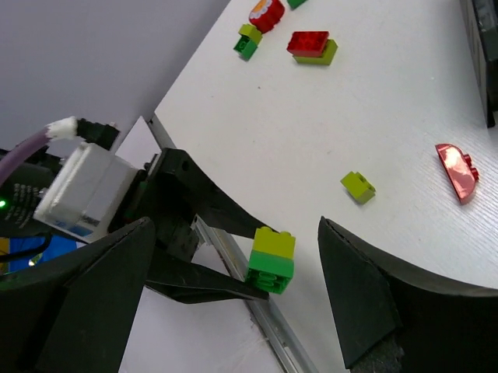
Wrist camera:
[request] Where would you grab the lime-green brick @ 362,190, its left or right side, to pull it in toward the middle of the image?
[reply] Left.
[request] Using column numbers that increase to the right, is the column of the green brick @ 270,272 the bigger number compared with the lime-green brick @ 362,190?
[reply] No.
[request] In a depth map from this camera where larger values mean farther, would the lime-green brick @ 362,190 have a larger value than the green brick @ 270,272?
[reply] Yes.
